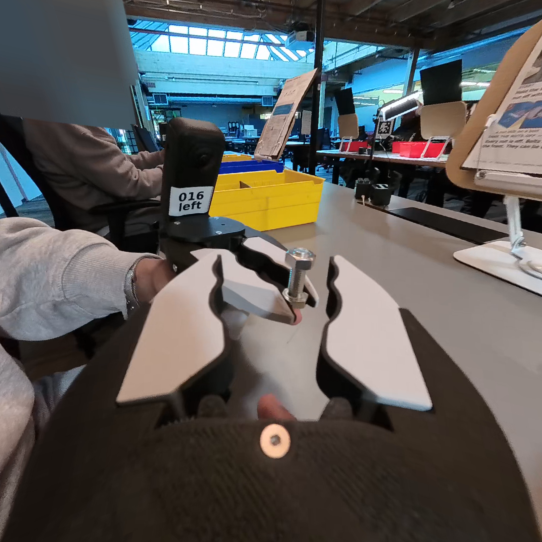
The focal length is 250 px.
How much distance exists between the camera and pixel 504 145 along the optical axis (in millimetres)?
334

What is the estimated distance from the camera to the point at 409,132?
254.2cm

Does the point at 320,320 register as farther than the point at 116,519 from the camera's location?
Yes

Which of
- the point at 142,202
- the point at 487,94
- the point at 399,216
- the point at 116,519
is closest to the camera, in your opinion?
the point at 116,519

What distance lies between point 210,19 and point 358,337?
7.011m

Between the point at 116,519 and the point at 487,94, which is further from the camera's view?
the point at 487,94

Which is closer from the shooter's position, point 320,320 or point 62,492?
point 62,492

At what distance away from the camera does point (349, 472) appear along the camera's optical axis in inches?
1.82

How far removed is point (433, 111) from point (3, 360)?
241.7 cm

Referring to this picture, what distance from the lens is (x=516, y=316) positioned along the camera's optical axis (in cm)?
29.0

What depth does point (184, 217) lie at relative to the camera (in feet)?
0.782

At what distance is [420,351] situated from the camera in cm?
7.4

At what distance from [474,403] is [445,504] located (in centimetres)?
2.9

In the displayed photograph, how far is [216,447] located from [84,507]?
2.2 cm

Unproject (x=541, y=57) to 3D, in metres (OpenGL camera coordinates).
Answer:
(0.359, 0.282, -0.318)

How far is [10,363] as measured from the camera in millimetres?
245

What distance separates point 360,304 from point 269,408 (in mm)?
151

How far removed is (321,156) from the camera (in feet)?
10.629

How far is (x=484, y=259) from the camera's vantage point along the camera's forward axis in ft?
1.356

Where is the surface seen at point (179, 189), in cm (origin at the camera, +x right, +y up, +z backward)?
(-7.8, 6.9, -21.3)

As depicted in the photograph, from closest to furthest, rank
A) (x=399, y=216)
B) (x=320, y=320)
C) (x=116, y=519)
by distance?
(x=116, y=519)
(x=320, y=320)
(x=399, y=216)

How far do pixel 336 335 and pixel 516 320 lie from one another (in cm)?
34.1

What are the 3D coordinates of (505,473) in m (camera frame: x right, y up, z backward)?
(0.047, -0.041, -0.049)
